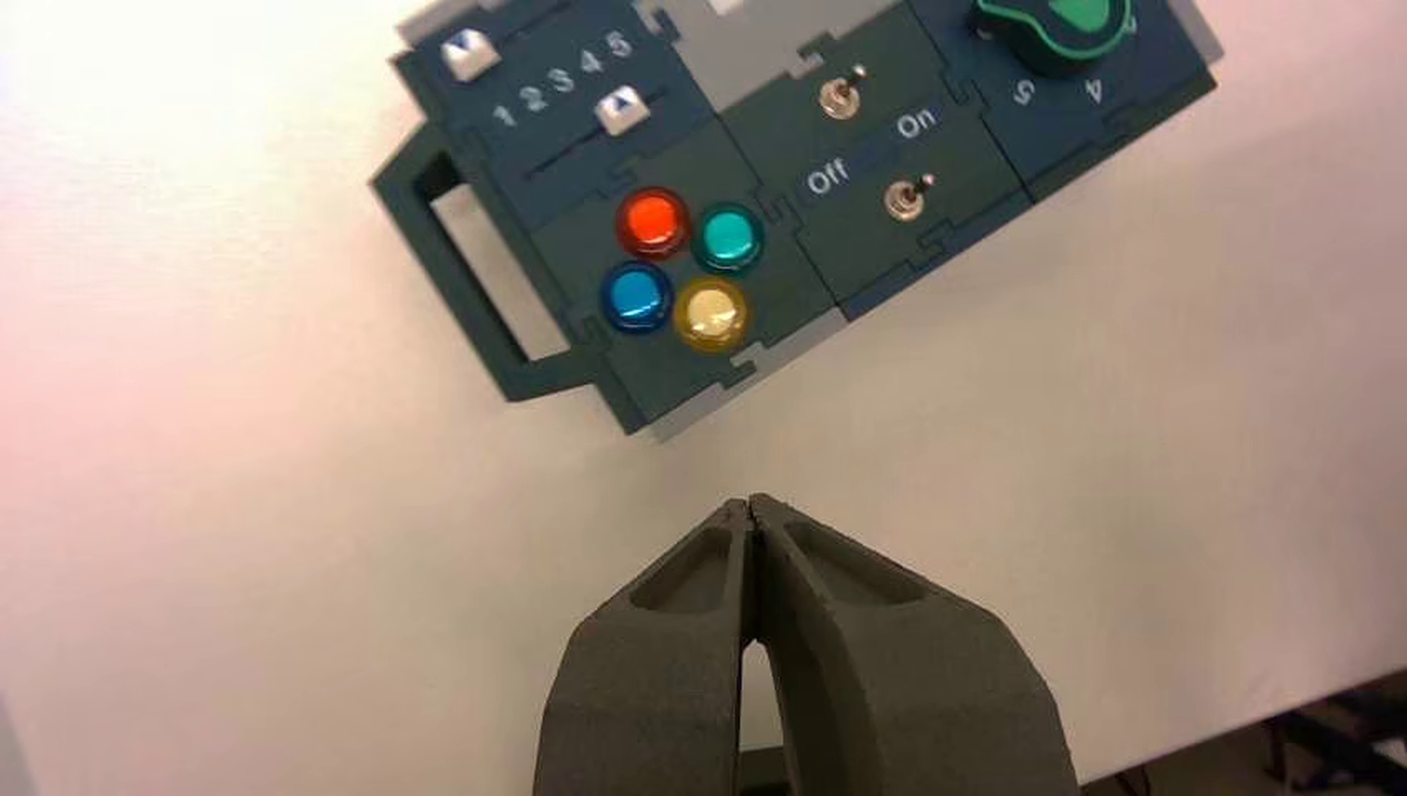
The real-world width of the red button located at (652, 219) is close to 3 centimeters.
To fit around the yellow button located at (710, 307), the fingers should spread 3 centimeters.
